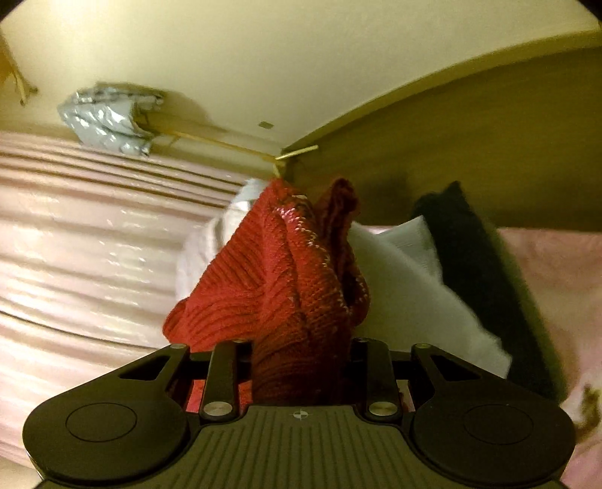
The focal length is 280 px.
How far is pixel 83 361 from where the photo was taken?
1.20 meters

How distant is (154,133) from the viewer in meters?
1.45

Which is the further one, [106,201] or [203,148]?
[203,148]

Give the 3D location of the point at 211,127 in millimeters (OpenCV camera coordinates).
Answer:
(-590, -860, 1628)

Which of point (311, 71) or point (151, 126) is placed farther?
point (151, 126)

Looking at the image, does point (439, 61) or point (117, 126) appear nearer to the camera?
point (439, 61)

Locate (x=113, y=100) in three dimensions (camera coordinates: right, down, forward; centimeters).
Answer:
(-102.2, -86.8, 109.6)

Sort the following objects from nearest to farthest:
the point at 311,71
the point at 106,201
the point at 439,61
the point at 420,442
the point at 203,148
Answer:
the point at 420,442 < the point at 439,61 < the point at 311,71 < the point at 106,201 < the point at 203,148

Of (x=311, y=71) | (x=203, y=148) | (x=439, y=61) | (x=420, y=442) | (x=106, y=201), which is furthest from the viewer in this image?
(x=203, y=148)

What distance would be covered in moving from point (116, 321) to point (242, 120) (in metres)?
1.42

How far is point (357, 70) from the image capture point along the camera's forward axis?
1.02 meters

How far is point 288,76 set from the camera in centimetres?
112.9

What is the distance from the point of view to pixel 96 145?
120.8 cm

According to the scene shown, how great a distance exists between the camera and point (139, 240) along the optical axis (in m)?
1.44

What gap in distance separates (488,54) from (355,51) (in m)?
0.54

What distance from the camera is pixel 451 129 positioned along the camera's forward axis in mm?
880

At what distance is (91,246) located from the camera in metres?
1.26

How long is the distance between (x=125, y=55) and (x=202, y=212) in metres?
1.06

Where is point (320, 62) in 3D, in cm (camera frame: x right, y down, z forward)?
(7.7, -85.4, 100.6)

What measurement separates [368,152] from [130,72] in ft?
4.30

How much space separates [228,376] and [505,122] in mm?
1066

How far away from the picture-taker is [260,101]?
135.1cm

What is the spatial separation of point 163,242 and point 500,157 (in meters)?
1.69
